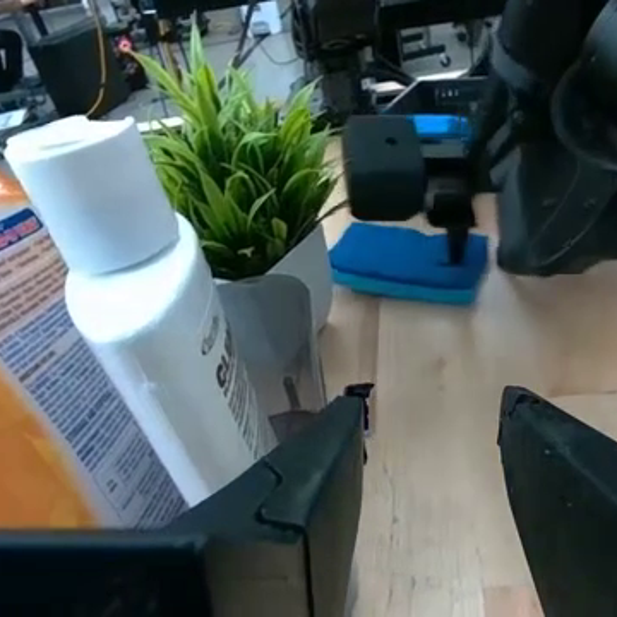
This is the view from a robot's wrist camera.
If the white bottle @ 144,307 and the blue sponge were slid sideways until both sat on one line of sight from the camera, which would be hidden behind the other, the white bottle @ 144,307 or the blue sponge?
the blue sponge

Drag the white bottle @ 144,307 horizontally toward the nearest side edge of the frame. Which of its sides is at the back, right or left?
right

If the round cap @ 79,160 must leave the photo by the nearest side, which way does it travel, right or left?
left

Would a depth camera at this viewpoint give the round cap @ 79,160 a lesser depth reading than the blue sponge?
yes

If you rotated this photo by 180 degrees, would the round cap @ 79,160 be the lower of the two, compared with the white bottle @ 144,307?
yes

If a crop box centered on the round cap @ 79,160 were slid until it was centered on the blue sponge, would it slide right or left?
right

